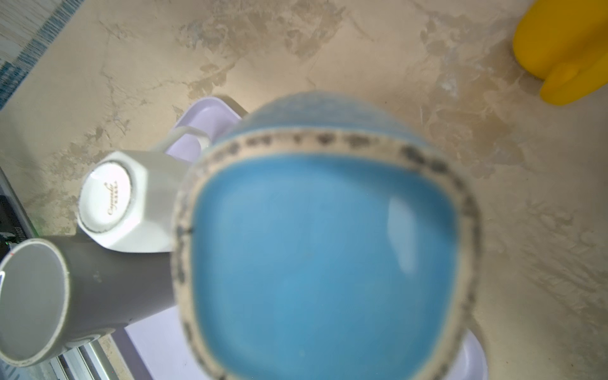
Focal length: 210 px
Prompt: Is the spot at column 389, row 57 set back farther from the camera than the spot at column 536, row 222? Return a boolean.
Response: true

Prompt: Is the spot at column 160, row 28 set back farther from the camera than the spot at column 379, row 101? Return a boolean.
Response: true

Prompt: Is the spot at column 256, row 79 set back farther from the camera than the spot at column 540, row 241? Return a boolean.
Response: true

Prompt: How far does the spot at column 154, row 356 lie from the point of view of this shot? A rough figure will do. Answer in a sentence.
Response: The picture puts the spot at column 154, row 356 at a depth of 24 cm.

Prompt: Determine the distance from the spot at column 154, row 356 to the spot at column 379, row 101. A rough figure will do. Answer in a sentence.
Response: Taking depth into account, the spot at column 154, row 356 and the spot at column 379, row 101 are 36 cm apart.

